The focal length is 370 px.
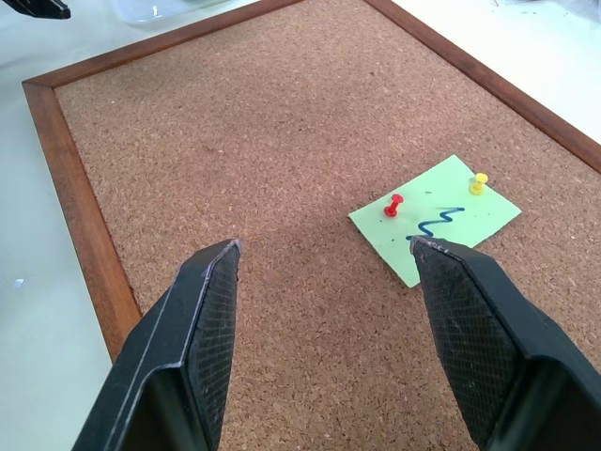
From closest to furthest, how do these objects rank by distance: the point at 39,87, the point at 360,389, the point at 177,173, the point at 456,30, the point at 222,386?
1. the point at 222,386
2. the point at 360,389
3. the point at 177,173
4. the point at 39,87
5. the point at 456,30

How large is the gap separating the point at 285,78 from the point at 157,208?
135 mm

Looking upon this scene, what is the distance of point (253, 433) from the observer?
5.97 inches

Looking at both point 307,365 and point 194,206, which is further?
point 194,206

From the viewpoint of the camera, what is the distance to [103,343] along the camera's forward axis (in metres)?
0.179

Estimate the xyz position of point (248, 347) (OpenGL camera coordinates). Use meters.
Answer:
(-0.022, -0.056, -0.170)

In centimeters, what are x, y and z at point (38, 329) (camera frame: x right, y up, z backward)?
(-12.9, -5.3, -18.4)

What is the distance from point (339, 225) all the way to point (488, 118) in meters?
0.133

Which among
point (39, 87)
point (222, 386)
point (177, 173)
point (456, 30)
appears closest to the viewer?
point (222, 386)

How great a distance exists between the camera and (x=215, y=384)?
73 millimetres

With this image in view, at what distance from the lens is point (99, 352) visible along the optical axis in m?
0.177

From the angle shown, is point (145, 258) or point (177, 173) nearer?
point (145, 258)

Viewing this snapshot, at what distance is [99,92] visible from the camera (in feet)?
0.883

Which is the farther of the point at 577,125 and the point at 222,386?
the point at 577,125

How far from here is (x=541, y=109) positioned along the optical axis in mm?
247

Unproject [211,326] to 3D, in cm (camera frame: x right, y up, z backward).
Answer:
(-1.6, -2.0, -7.2)

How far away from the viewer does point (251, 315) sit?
0.585ft

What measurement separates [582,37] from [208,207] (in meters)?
0.334

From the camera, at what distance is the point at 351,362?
166mm

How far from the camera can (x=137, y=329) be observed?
0.065m

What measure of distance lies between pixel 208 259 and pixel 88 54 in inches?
11.98

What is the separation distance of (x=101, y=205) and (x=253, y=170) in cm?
9.0

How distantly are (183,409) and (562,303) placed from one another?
7.43 inches
